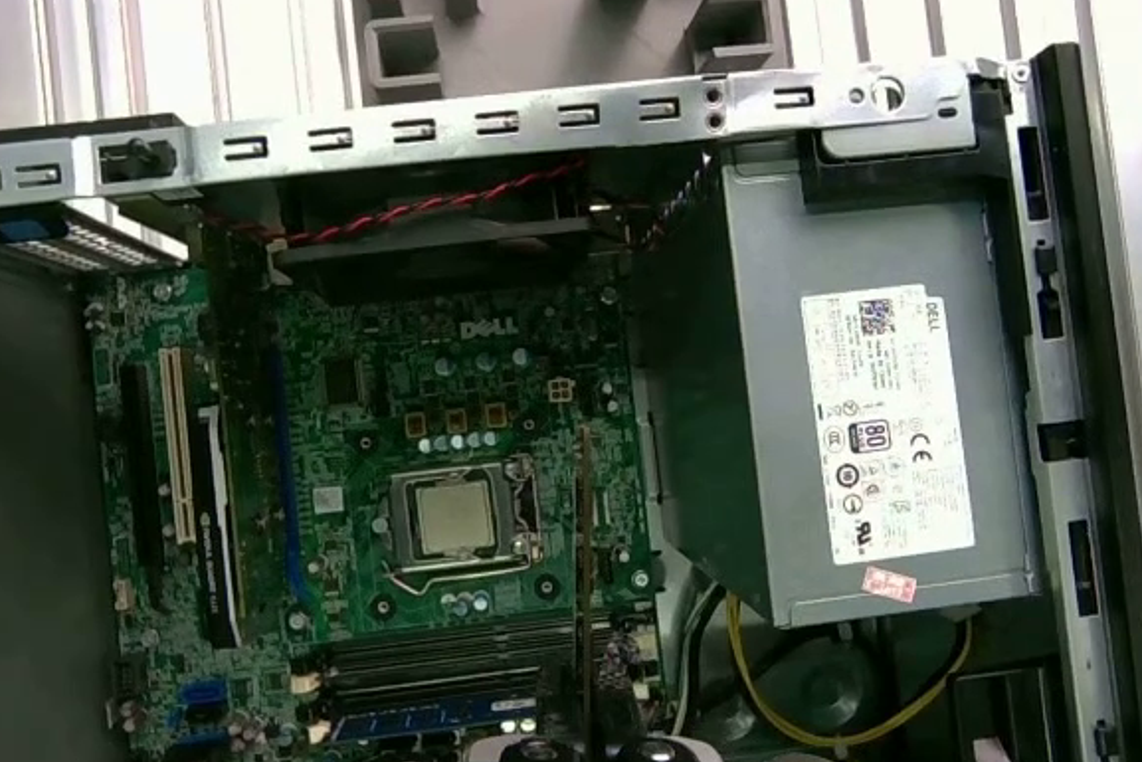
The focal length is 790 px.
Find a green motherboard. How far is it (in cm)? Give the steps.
Position in the image: (335, 474)
Edges: (112, 543), (645, 509)
Apparent size = sqrt((645 - 112)^2 + (543 - 509)^2) = 534 px
Real size: about 24.3 cm
Distance = focal length * real size / apparent size = 790 * 24.3 / 534 = 35.9 cm
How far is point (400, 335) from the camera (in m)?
0.36
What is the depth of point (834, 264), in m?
0.23
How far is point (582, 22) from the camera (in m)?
0.38
